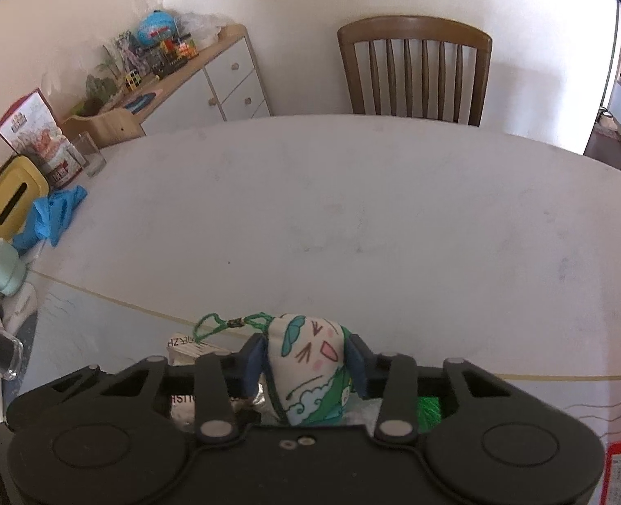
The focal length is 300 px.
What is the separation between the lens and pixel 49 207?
14.51 inches

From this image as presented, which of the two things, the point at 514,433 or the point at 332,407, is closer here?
the point at 514,433

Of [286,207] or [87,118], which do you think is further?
[87,118]

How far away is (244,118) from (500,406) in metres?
1.00

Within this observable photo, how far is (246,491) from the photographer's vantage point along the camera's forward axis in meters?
0.04

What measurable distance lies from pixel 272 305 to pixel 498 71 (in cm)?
103.1

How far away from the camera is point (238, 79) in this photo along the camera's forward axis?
2.754ft

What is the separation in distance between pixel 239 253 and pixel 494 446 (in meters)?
0.25

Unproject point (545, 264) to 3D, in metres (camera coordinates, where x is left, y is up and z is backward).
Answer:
(-0.202, -0.007, -0.205)

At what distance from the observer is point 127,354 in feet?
0.76

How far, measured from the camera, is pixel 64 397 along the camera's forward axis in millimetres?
124

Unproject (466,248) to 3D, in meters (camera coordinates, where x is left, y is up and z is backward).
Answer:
(-0.130, 0.005, -0.230)

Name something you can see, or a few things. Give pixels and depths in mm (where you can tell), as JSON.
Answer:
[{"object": "wooden chair", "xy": [425, 69], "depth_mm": 769}, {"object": "glass", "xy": [89, 154]}, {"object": "yellow box", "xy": [11, 199]}, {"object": "white table", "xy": [355, 216], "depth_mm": 272}]

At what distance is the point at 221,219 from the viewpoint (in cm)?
30.4

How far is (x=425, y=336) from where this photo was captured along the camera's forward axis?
19.7 cm

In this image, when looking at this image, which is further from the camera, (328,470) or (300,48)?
(300,48)

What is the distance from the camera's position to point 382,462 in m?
0.04
